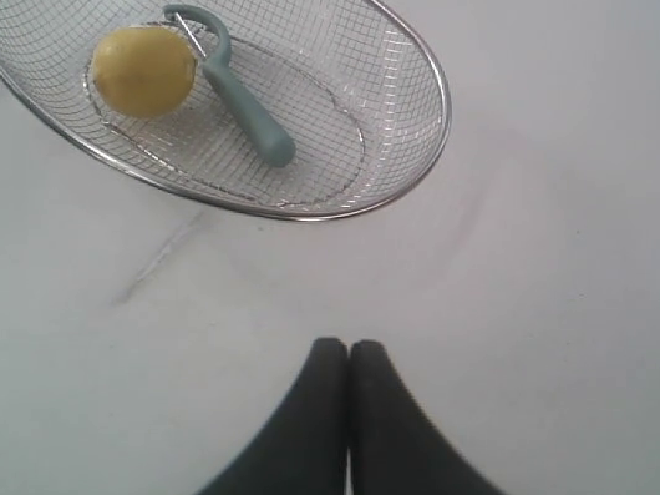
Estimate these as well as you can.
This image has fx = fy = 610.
* **the spot at x=396, y=196 z-depth (inches):** 14.2
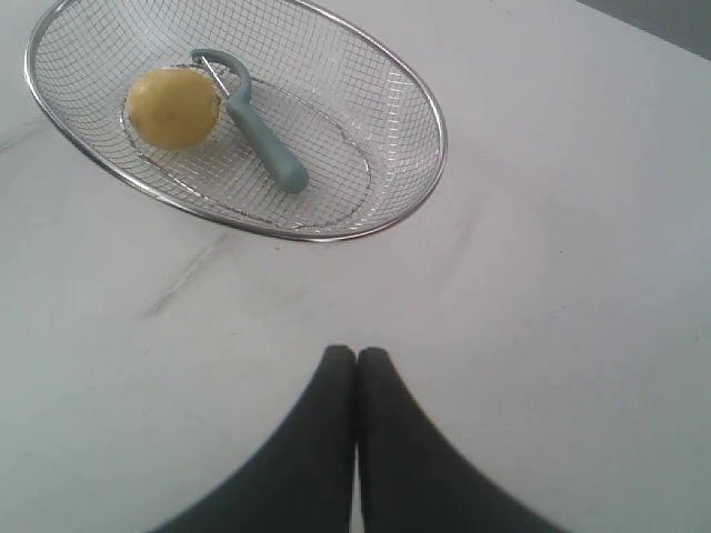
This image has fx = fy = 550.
* **the spot at x=158, y=343 z-depth (inches):** 14.3
